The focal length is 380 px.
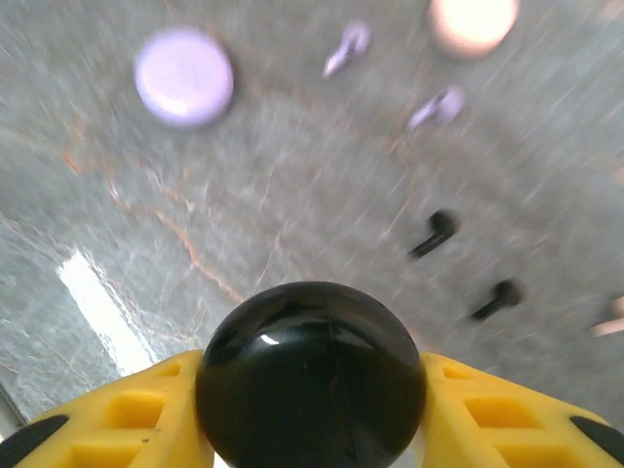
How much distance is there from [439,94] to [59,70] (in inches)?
8.46

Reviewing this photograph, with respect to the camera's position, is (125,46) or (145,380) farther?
(125,46)

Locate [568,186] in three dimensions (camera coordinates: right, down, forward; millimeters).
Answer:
(157, -27, 234)

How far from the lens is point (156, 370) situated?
81 millimetres

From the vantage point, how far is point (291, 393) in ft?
0.232

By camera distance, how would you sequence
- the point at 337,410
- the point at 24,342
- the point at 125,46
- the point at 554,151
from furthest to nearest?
the point at 554,151, the point at 125,46, the point at 24,342, the point at 337,410

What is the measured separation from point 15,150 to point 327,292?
0.208 metres

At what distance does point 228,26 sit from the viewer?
0.716 feet

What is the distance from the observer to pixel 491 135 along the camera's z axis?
0.758ft

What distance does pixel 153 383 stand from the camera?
2.94 inches

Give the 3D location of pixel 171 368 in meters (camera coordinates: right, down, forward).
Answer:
(-0.032, 0.030, 0.082)

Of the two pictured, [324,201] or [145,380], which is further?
[324,201]

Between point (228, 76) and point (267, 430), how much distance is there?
0.179m

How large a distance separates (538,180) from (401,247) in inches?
3.85

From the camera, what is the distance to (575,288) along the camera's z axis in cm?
22.7

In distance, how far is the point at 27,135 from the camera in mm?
199

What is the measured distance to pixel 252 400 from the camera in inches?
2.78

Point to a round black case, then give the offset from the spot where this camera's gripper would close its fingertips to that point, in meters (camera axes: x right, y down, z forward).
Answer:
(310, 376), offset (-0.001, -0.008, -0.023)
